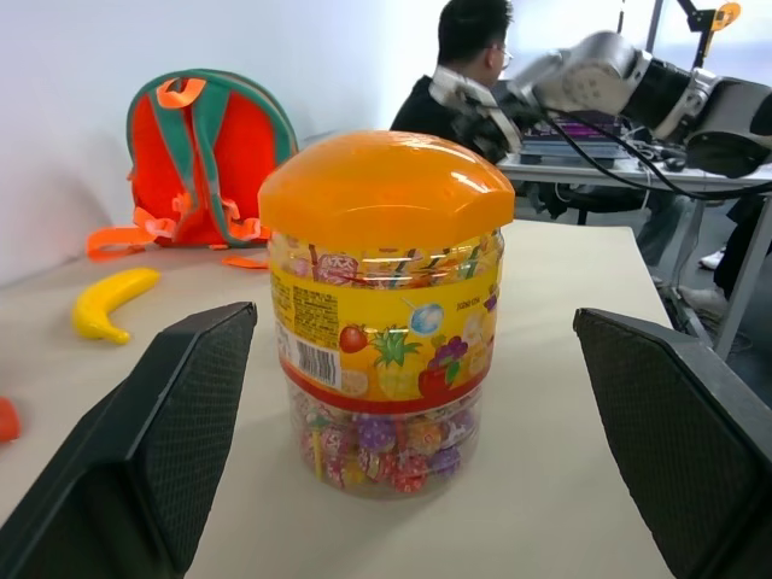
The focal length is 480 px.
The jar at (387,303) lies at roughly 8.6 inches from the camera.
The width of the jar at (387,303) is 4.6 inches.
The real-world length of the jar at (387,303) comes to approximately 7.4 inches.
